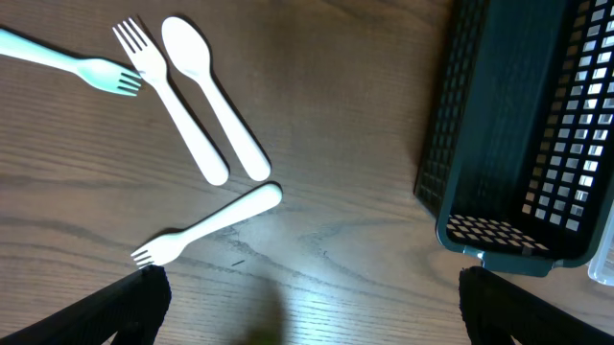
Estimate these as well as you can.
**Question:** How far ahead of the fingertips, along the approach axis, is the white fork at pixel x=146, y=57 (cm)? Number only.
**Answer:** 22

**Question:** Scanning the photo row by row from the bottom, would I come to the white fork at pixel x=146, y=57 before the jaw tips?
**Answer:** no

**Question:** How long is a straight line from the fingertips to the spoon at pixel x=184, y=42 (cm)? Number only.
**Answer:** 25

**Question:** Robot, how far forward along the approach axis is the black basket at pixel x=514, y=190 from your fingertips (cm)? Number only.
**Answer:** 20

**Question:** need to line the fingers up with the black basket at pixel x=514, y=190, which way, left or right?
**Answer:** right

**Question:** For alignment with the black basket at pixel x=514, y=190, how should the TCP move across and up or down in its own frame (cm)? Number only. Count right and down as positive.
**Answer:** 21, 8

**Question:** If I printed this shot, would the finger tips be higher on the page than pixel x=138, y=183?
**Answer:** no

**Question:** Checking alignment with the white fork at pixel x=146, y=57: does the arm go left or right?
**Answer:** left

